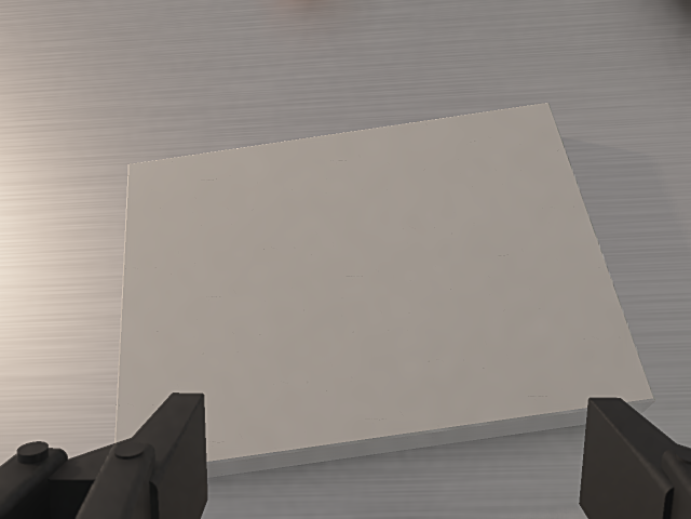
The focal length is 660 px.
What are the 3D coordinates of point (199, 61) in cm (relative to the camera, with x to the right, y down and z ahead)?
(-7.6, -10.3, 34.4)

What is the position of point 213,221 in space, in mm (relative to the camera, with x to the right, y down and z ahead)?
(-54, -16, 270)

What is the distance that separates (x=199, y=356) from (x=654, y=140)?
0.219 m

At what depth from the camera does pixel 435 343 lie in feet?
0.778

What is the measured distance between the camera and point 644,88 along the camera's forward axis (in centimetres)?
31.2

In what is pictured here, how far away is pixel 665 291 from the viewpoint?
0.861ft

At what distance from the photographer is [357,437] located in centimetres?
22.3

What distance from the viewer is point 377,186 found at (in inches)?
10.69

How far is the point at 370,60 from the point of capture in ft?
1.098

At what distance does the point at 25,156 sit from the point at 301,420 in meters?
0.200

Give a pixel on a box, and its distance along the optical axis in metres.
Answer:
[370, 292], 0.249 metres

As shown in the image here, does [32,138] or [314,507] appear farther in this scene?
[32,138]

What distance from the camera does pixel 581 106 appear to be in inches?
12.20

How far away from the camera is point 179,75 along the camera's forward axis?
340mm

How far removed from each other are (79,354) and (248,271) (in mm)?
79

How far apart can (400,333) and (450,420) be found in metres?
0.036

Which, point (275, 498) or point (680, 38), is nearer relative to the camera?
point (275, 498)
